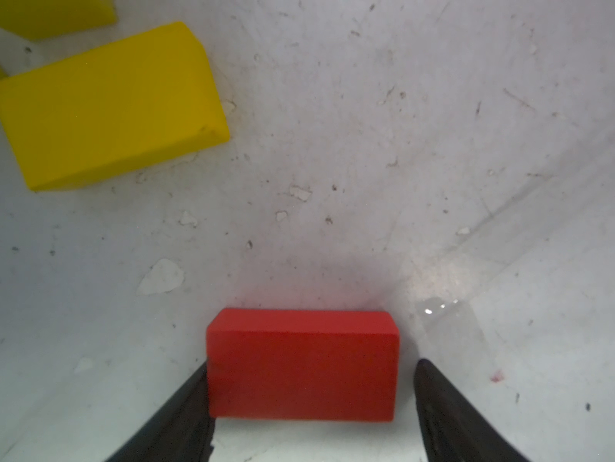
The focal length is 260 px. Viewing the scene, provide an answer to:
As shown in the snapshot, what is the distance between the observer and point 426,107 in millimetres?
81

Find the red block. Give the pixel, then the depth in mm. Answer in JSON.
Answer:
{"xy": [302, 366], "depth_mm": 83}

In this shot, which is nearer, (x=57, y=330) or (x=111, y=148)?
(x=111, y=148)

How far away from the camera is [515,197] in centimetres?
8.4

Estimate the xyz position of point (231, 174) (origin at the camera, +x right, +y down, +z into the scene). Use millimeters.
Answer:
(-25, -18, 88)

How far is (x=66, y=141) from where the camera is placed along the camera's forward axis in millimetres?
75

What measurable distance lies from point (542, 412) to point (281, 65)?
0.494 feet

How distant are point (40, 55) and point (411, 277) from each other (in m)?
0.138

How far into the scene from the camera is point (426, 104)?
0.081 m

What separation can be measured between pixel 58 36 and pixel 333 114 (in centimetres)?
8.9

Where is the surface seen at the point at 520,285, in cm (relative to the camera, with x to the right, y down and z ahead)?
(7.6, 1.8, 8.9)

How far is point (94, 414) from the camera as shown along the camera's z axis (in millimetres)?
106

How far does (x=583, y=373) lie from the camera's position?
9.3 centimetres

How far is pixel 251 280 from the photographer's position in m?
0.094

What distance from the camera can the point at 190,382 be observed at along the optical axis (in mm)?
83

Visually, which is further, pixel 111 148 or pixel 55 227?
pixel 55 227

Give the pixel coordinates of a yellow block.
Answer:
[40, 15]
